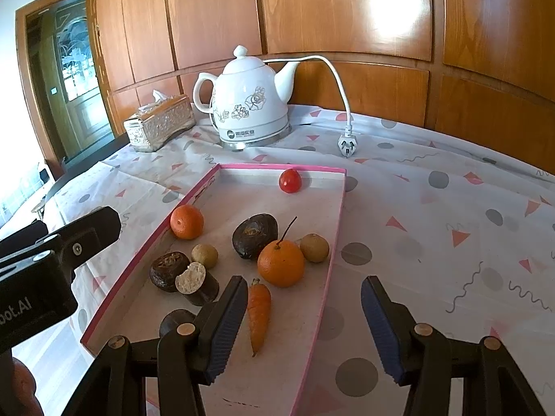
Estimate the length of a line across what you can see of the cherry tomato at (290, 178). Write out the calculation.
True span ≈ 3.2 cm
Opposite edges: (290, 168), (290, 193)
Span in the image = 193 − 168 = 25 px
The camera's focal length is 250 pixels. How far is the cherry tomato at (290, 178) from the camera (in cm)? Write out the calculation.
Depth = focal length × true span / span in the image = 250 × 3.2 / 25 = 32.0 cm
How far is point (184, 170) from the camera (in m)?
0.409
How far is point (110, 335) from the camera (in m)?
0.161
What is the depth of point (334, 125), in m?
0.484
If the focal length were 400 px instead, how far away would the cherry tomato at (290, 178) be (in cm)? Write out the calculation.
Depth = focal length × true span / span in the image = 400 × 3.2 / 25 = 51.2 cm
